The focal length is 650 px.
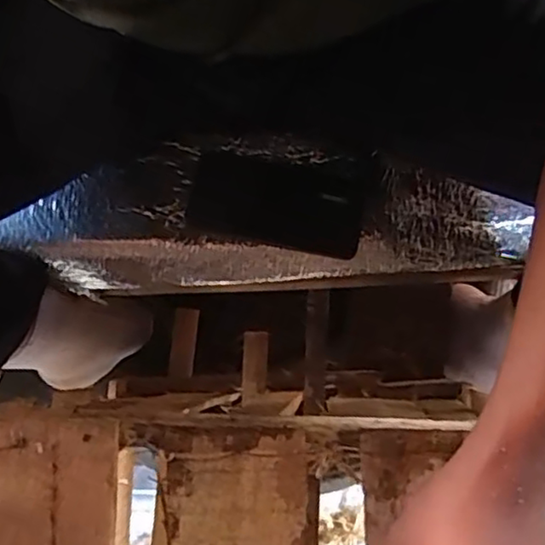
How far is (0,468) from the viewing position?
406mm

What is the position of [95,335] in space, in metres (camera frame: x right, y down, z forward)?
(-0.175, 0.062, 0.650)

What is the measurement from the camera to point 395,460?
388 mm

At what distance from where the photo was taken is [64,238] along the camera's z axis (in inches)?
22.84

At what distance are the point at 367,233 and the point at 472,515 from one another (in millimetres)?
310

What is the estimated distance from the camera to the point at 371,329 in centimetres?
76.6

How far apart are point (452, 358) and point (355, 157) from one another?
27.1 cm

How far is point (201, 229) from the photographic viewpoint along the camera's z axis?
1.941ft

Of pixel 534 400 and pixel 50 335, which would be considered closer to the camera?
pixel 534 400

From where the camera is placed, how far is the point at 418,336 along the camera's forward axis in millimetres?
745

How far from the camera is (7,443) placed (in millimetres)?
407

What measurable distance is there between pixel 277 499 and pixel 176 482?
0.062 meters

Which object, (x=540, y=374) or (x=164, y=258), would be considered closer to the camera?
(x=540, y=374)

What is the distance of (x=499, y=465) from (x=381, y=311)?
1.430 feet

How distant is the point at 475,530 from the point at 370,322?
44.4cm

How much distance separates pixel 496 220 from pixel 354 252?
0.468 feet

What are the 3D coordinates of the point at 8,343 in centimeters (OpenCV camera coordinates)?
(-22.0, 5.9, 54.8)

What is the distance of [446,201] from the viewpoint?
2.012 feet

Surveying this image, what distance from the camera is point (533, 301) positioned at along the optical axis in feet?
1.148

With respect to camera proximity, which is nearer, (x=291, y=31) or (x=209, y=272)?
(x=291, y=31)

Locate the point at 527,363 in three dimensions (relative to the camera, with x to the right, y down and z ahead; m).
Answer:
(0.135, 0.048, 0.345)
